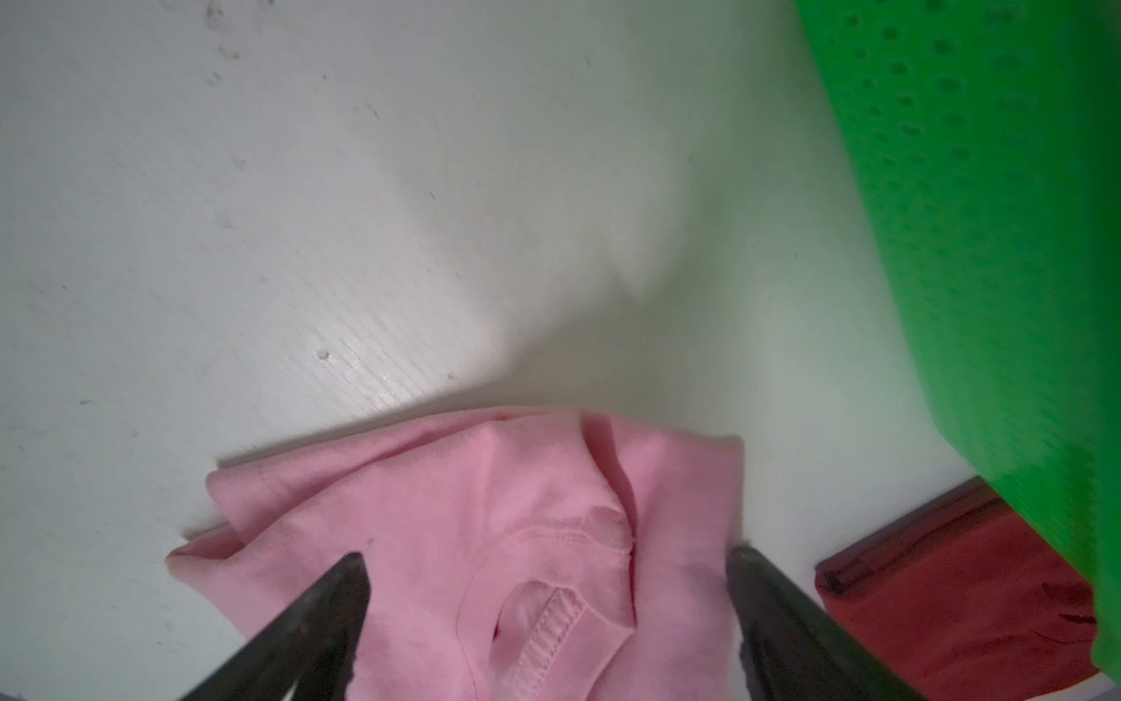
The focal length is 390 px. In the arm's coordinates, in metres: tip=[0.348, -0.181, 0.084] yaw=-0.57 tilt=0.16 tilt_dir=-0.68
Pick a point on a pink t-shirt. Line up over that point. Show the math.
Pink t-shirt: at (543, 531)
Where the gripper would land: (530, 419)
Gap right in the picture ≈ 0.003 m
Gap up in the picture ≈ -0.043 m
Picture right, in the arm's axes = (cos(yaw), sin(yaw)) = (cos(-0.57), sin(-0.57)) = (0.842, -0.540)
Picture up, in the arm's axes = (-sin(yaw), cos(yaw)) = (0.540, 0.842)
Move = gap right × picture right + gap up × picture up = 0.003 × (0.842, -0.540) + (-0.043) × (0.540, 0.842) = (-0.021, -0.038) m
New position = tip + move = (0.348, -0.181) + (-0.021, -0.038) = (0.327, -0.219) m
Length of the move = √((-0.021)² + (-0.038)²) = 0.043 m
Lined up already (within 0.02 m)? 0.043 ≥ 0.02, so no
